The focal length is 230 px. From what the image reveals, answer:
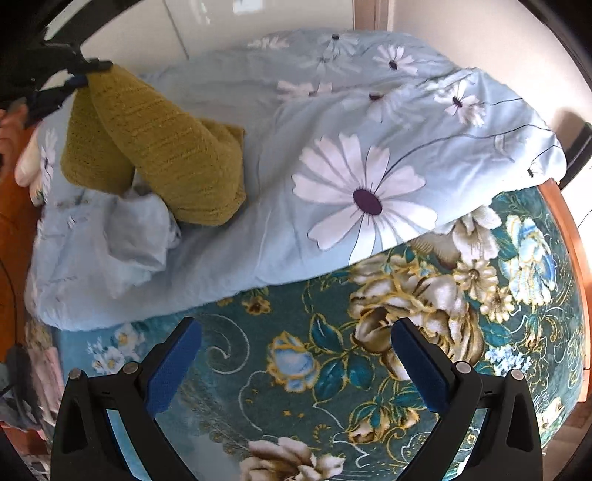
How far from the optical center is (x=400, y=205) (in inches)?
11.06

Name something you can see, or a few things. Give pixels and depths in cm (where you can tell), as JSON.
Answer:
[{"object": "bed", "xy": [333, 370], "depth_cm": 26.3}, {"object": "crumpled light blue garment", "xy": [137, 229], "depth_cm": 25.9}, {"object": "pale blue duvet", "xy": [370, 122], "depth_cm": 32.3}, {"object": "mustard knitted sweater", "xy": [178, 155]}]

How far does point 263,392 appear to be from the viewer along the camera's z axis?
10.40 inches

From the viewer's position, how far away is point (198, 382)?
27.6cm

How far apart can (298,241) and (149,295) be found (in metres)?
0.244

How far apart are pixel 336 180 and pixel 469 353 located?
0.324 meters

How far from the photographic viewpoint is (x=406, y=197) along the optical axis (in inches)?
11.04

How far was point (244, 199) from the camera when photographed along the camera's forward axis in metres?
0.315

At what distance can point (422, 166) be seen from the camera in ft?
0.925

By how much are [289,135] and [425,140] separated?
0.230 m

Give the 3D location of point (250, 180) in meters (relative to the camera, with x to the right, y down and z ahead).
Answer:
(-0.067, -0.111, 0.331)

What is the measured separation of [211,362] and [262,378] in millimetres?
79

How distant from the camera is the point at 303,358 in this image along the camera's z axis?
274 millimetres

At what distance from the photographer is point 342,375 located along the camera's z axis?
0.259 meters

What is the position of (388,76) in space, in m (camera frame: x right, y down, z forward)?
(0.236, -0.442, 0.400)
